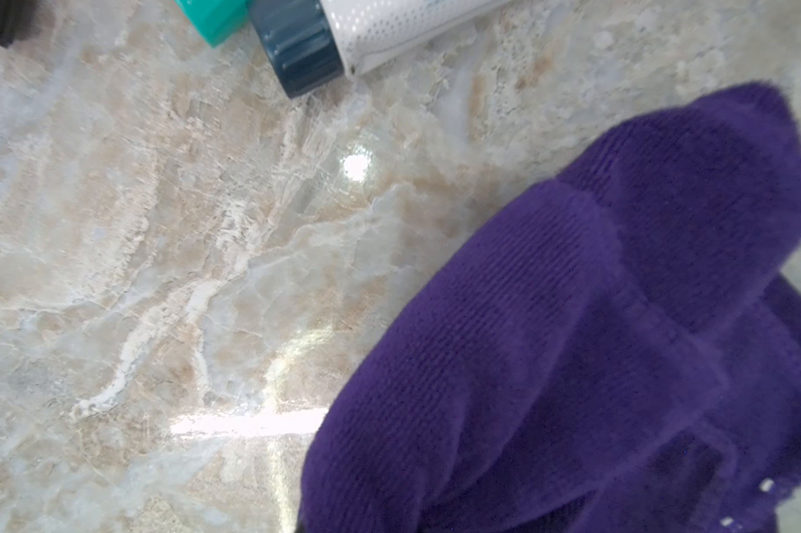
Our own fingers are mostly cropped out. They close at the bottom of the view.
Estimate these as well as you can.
Relative move from jaws to the white toothpaste tube near (x=359, y=4)? -> Left: 0.2 inches, up: 4.2 inches and forward: 2.6 inches.
Compute the lateral displacement of the black cap near (x=285, y=11) from the center of the fingertips. -> Left: 1.0 inches.
Determine the axial distance between the fingertips and the black cap near (x=285, y=11). -> Approx. 2.6 inches.
Which way, up or down in its own camera frame, should the end effector shift to point directly at the black cap near (x=285, y=11)? -> Up.
